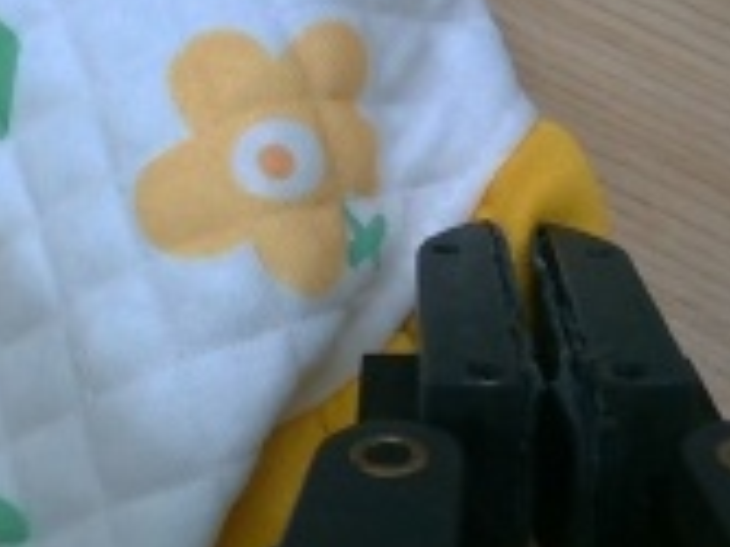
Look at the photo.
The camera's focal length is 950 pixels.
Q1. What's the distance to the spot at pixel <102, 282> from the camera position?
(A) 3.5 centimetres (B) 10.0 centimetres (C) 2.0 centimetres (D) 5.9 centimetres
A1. B

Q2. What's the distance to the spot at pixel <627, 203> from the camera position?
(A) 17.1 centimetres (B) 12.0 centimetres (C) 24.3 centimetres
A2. B

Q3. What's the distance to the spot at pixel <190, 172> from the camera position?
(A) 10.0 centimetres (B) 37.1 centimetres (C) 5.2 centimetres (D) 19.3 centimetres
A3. A

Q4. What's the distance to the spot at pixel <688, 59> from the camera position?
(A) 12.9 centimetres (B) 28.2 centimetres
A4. A

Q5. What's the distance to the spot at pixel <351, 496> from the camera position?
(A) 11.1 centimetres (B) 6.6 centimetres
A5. B

